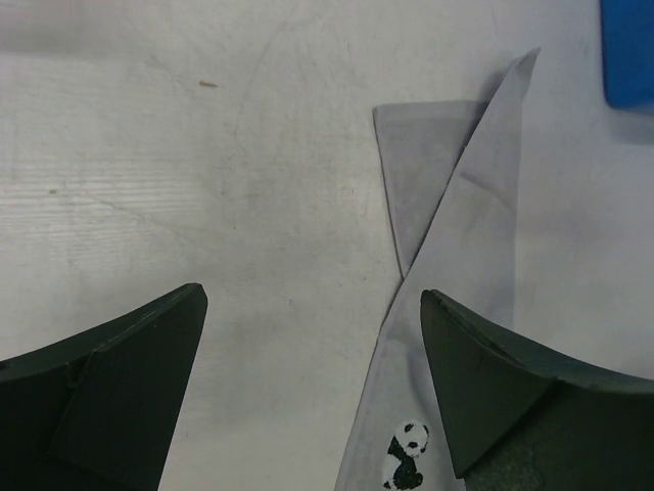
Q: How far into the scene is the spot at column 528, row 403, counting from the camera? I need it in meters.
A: 0.070m
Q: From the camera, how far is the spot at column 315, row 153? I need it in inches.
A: 12.8in
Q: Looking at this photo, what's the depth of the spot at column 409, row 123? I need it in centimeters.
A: 37.0cm
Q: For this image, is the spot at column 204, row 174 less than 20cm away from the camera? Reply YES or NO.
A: NO
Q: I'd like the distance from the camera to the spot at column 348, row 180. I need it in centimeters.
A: 33.9cm
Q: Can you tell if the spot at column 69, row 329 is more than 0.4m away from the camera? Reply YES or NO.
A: NO
